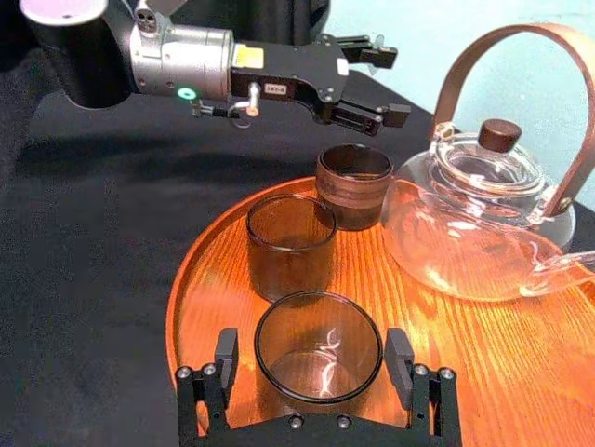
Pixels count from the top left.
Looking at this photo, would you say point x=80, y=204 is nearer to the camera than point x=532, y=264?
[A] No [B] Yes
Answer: A
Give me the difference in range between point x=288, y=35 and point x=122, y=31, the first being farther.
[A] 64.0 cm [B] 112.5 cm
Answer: A
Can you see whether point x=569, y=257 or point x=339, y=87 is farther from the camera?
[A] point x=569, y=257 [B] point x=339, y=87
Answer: B
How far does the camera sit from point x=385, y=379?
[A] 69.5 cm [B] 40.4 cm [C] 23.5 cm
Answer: C
